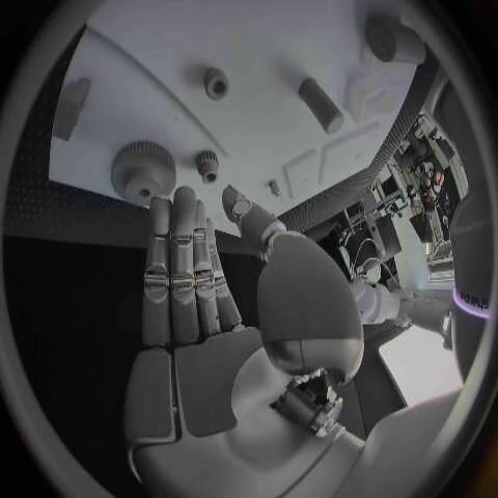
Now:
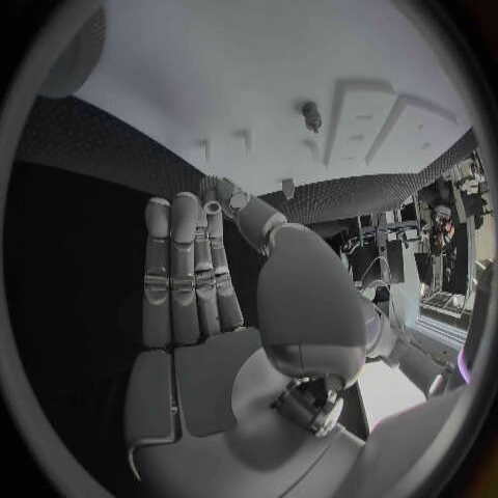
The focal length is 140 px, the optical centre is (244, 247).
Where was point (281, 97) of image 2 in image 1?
[255, 184]
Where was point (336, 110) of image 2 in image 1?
[287, 176]
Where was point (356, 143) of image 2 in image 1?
[307, 182]
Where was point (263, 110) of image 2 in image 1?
[247, 192]
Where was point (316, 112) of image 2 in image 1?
[276, 184]
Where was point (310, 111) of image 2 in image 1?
[272, 184]
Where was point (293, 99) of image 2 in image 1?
[261, 182]
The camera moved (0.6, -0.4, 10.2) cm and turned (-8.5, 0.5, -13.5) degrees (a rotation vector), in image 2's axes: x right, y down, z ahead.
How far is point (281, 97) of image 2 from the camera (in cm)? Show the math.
Match in image 1: (255, 184)
Lens distortion: too large to triangulate
Depth by eye ≈ 8.2 cm
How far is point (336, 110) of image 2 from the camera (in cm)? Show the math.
Match in image 1: (287, 176)
Lens distortion: too large to triangulate
Depth by eye ≈ 8.2 cm
